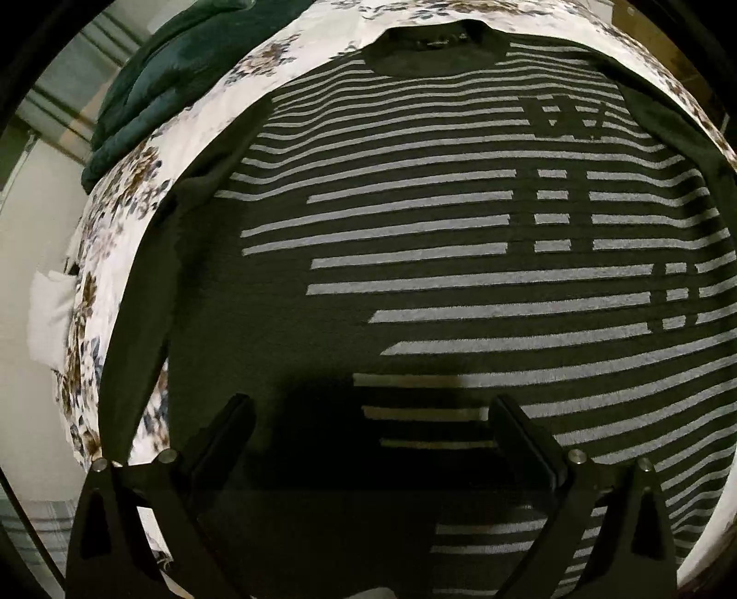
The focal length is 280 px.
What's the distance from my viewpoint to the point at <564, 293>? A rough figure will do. 122 mm
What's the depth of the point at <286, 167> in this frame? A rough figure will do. 210 mm
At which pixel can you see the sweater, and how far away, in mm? <415, 277>, 151 mm
